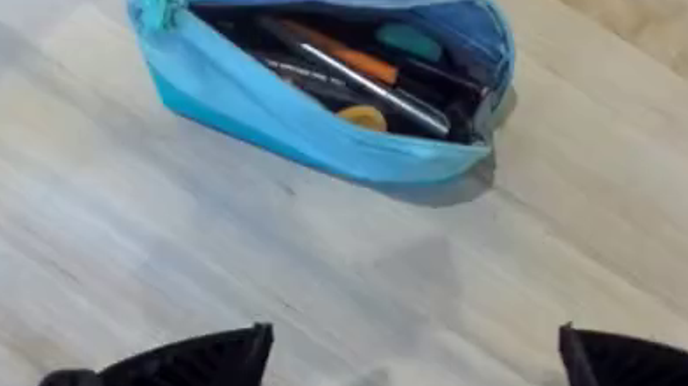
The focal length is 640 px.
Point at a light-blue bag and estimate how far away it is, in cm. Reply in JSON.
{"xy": [216, 85], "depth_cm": 38.3}
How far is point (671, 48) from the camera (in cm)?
43.1
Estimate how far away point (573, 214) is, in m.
0.420
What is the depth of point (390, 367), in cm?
41.3
